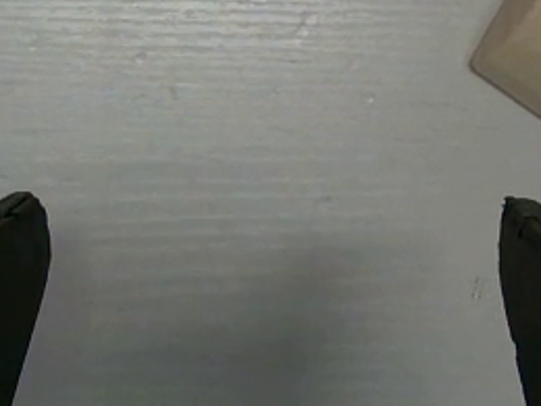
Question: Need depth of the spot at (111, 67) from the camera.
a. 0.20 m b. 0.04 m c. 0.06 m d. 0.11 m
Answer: a

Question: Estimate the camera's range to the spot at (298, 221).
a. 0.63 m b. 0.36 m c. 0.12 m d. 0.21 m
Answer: d

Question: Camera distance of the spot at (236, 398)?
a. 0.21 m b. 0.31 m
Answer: a

